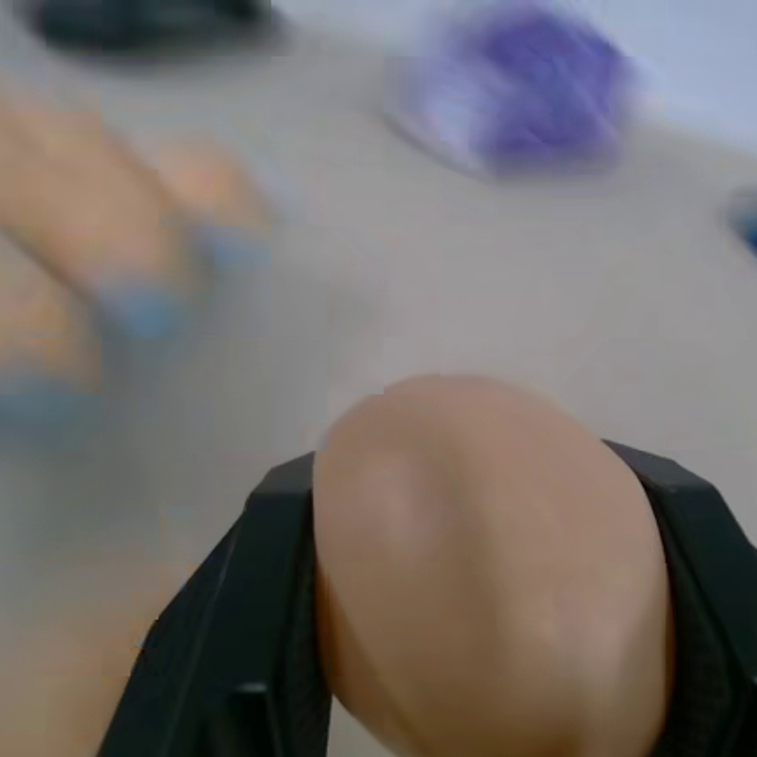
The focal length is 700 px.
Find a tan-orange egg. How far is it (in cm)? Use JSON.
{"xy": [483, 610], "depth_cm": 6.1}
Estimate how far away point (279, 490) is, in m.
0.07
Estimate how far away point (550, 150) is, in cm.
43.0
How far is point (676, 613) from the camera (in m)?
0.07
